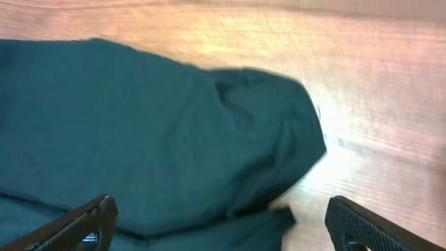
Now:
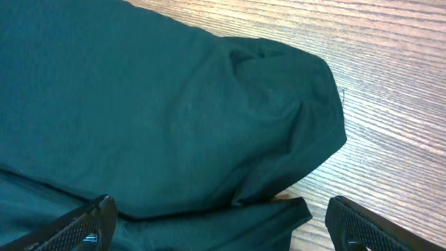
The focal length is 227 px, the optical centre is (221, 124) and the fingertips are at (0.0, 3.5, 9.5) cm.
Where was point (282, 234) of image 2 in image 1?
[273, 240]
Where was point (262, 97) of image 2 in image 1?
[248, 120]
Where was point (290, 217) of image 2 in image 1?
[278, 224]
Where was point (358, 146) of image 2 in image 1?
[338, 154]
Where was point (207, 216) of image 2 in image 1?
[207, 228]
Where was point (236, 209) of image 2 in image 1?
[232, 220]
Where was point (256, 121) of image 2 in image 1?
[245, 140]
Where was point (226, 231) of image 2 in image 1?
[224, 240]
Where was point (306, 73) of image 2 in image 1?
[284, 96]
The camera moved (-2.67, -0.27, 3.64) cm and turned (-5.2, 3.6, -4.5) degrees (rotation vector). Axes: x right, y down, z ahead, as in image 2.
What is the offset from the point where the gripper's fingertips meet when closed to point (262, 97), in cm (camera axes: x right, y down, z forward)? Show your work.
Same point in image 1: (248, 120)
Lens distortion: small
With the camera's turn undone = (248, 120) rotated by (5.2, -3.6, 4.5) degrees = (235, 101)
Parallax in x = 235 - 262 = -27 px
Pixels from centre = 235 - 221 = 14 px
Depth = (focal length * move right - pixels from centre * move ahead) / parallax = (227 * (-2.67) - 14 * 3.64) / (-27) = (-606.09 - 50.96) / (-27) = -657.05 / (-27) = 24.3 cm
Right of the camera = (x - centre x) * depth / focal length = (262 - 221) * 24.3 / 227 = 4.4 cm
Down from the camera = (y - centre y) * depth / focal length = (97 - 124) * 24.3 / 227 = -2.9 cm
From the fingertips = (right, down, depth) - fingertips = (4.4, -2.9, 24.3) - (0.0, 3.5, 9.5) = (4.4, -6.4, 14.8) cm
Between the fingers? no
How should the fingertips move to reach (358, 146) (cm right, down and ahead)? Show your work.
Same point in image 1: (338, 154)
Lens distortion: small
With the camera's turn undone = (338, 154) rotated by (5.2, -3.6, 4.5) degrees = (318, 141)
Parallax in x = 318 - 358 = -40 px
Pixels from centre = 318 - 221 = 97 px
Depth = (focal length * move right - pixels from centre * move ahead) / parallax = (227 * (-2.67) - 97 * 3.64) / (-40) = (-606.09 - 353.08) / (-40) = -959.17 / (-40) = 24.0 cm
Right of the camera ~ 14.7 cm
Down from the camera ~ 2.4 cm
From the fingertips = (right, down, depth) - fingertips = (14.7, 2.4, 24.0) - (0.0, 3.5, 9.5) = (14.7, -1.1, 14.5) cm
Between the fingers? no
